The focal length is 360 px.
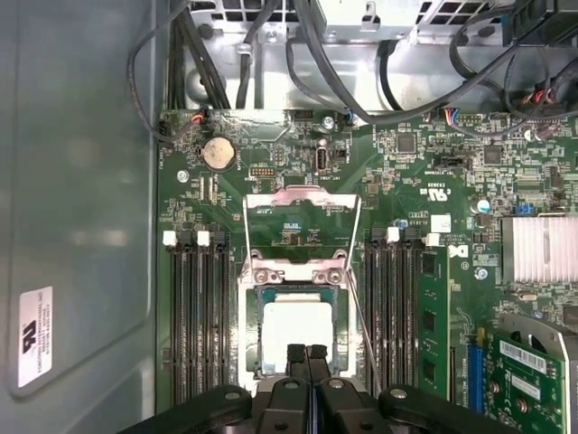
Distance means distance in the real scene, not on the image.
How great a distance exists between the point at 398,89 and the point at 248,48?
10.8 centimetres

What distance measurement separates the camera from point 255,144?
23.4cm

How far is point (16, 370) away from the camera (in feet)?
0.364

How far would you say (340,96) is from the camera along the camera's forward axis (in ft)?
0.646

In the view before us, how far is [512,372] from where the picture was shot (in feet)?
0.632

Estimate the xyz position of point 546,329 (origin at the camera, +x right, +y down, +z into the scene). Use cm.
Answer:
(12.8, 5.3, 17.5)

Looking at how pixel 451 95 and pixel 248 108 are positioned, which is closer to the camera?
pixel 451 95

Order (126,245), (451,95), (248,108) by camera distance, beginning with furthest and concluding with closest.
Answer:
(248,108), (451,95), (126,245)

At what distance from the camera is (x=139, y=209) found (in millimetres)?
210

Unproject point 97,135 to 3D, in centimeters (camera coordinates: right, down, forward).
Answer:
(-8.4, -3.8, 15.8)

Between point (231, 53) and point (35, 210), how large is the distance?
183 mm

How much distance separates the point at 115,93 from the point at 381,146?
0.159 meters

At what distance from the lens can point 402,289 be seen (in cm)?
22.9

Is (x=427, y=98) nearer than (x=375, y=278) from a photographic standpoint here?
No

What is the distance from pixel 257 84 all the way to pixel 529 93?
0.613 ft

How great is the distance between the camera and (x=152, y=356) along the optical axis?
0.737ft

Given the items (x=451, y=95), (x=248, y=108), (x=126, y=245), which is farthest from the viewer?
(x=248, y=108)

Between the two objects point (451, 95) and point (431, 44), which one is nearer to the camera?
point (451, 95)

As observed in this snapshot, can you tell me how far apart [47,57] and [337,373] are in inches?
8.50

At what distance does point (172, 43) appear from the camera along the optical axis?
24.7 cm

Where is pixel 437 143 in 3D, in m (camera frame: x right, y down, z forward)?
(0.100, -0.051, 0.236)

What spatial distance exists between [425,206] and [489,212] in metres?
0.043

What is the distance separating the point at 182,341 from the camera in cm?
22.7
